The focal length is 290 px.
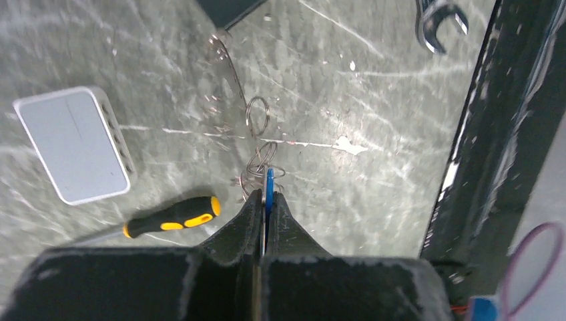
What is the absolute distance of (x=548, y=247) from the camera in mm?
384

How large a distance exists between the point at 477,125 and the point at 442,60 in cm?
8.8

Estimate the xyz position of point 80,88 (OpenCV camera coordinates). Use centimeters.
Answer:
(-17.8, -6.5, 25.1)

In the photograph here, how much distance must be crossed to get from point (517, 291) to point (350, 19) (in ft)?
1.427

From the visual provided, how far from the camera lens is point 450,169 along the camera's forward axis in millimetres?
337

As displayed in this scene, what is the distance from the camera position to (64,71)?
0.265 meters

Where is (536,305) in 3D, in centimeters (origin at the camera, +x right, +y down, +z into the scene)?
(37.0, 20.8, 41.5)

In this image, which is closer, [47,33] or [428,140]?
[47,33]

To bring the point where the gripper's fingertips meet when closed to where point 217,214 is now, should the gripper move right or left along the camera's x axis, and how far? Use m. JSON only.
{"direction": "left", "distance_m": 0.061}

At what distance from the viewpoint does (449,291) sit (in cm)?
38.4

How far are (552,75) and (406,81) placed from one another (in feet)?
0.538

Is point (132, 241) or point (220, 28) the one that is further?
point (132, 241)

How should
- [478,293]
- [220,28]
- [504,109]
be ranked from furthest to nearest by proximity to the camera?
[478,293], [504,109], [220,28]

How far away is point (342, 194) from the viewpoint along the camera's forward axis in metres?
0.332

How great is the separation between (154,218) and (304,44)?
0.232 meters

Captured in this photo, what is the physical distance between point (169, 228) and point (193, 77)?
0.154 m

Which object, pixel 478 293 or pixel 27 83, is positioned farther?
pixel 478 293

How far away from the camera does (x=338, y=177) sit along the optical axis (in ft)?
1.067

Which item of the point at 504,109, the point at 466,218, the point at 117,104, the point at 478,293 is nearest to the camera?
the point at 117,104

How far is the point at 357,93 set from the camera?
29.9cm

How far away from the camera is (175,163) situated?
0.302 metres

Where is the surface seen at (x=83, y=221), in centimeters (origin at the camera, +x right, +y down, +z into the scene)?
(-21.6, 6.4, 31.0)

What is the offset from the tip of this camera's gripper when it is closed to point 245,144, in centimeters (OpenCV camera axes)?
(-3.3, -3.6, 15.4)

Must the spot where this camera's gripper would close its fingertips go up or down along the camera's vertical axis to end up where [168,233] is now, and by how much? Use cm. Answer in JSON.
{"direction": "down", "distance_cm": 6.3}

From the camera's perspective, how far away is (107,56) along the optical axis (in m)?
0.265

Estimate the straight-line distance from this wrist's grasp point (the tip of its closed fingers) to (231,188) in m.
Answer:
0.174

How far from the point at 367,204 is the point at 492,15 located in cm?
23.3
